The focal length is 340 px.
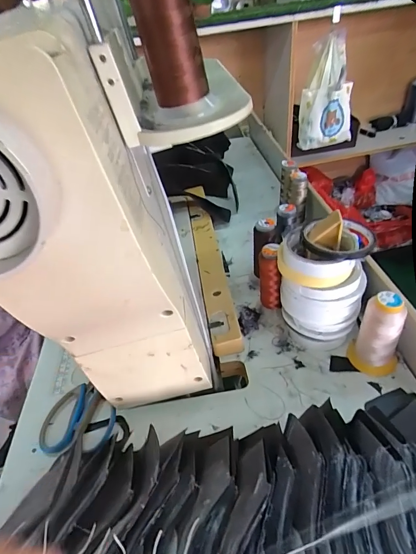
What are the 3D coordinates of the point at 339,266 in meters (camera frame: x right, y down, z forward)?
(0.155, -0.012, 0.405)

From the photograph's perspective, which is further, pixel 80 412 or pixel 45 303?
pixel 80 412

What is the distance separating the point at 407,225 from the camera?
1709mm

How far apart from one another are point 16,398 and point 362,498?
27.21 inches

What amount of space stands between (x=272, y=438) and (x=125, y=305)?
0.731ft

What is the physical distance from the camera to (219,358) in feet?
1.704

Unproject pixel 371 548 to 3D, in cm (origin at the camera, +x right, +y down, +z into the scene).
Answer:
(14.0, 23.4, 29.9)

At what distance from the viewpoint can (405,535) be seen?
0.991 ft

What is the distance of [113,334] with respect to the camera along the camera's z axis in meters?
0.357

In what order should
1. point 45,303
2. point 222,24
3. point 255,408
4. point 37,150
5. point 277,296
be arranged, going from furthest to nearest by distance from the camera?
point 222,24
point 277,296
point 255,408
point 45,303
point 37,150

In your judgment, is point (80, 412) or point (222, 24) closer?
point (80, 412)

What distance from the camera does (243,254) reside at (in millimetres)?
702

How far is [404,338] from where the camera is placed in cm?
46.2

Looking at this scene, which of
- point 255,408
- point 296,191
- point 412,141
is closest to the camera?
point 255,408

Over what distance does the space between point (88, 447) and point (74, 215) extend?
33.1 cm

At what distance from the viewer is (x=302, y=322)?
483mm

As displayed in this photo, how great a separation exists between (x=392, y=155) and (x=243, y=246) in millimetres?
1300

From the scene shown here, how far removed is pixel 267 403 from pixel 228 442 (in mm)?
88

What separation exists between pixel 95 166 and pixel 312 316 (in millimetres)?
355

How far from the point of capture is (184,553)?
0.307 meters

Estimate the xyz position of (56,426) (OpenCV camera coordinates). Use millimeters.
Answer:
(-204, 202, 462)

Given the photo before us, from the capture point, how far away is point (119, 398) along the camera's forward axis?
43.4 centimetres

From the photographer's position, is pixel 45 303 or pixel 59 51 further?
pixel 45 303
